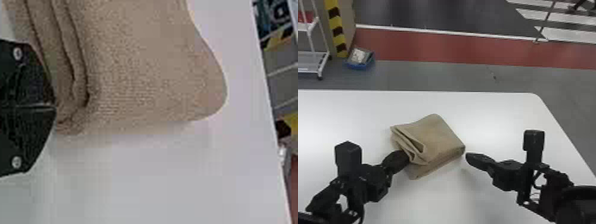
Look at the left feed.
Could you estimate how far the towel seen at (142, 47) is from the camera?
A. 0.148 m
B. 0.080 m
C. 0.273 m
C. 0.273 m
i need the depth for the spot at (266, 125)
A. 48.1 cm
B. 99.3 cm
A. 48.1 cm
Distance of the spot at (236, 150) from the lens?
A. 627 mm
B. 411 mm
B. 411 mm
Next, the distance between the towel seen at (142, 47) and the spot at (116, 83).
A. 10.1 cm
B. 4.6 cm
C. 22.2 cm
B. 4.6 cm
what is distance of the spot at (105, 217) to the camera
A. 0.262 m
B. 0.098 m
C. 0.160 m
A. 0.262 m
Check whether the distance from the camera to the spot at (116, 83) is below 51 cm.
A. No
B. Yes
B. Yes
